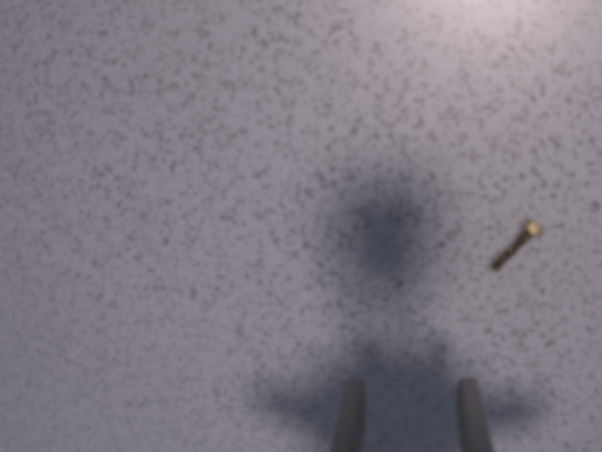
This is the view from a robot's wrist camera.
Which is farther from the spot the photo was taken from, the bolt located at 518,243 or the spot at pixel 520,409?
It's the spot at pixel 520,409.
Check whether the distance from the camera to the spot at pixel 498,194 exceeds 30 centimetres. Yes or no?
no
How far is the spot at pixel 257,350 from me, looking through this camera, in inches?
Around 7.6 inches.
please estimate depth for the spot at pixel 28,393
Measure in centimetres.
29.1 centimetres or so.
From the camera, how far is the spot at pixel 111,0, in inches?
It's 6.3 inches away.
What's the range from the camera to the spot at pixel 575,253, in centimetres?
The depth is 13.5 centimetres.
